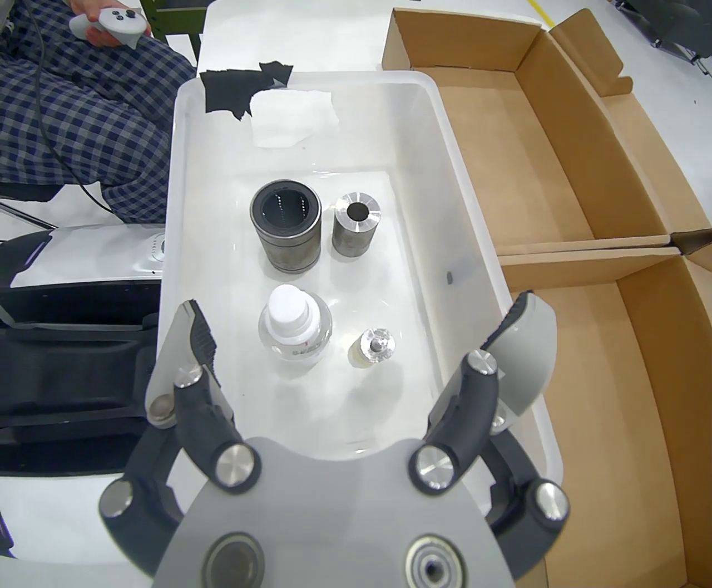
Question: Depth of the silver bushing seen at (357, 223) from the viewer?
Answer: 211 mm

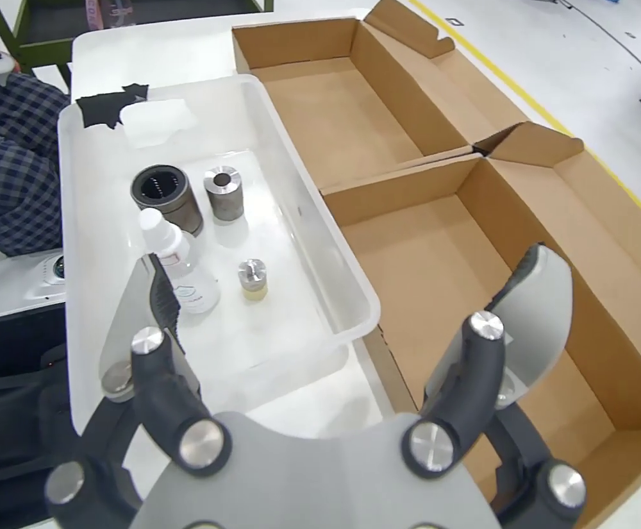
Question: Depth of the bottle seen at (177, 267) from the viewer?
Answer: 226 mm

